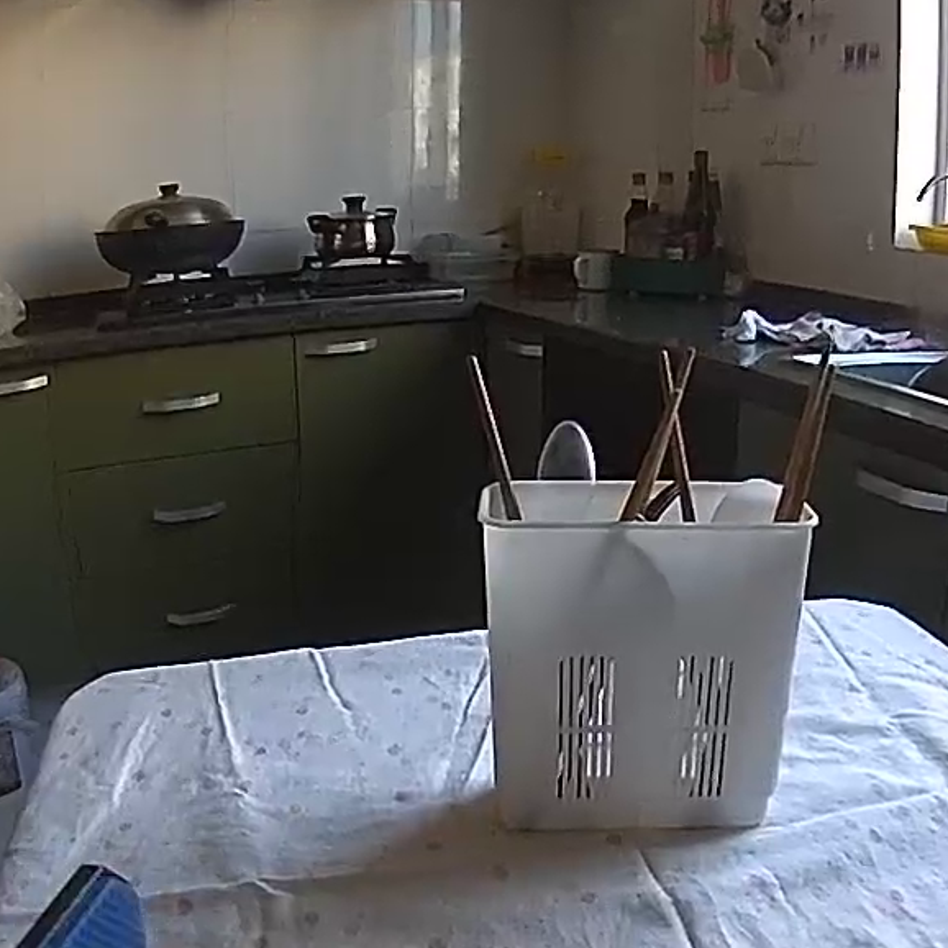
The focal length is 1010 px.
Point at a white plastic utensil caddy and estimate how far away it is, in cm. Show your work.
Location: (642, 645)
Opposite edges: (489, 655), (793, 655)
Span in pixels = 793 − 489 = 304 px
Actual span ≈ 13.5 cm
Distance = focal length × actual span / span in pixels = 1010 × 13.5 / 304 = 44.9 cm
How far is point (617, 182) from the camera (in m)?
2.34
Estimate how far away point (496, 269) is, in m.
2.44
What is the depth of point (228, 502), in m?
1.93
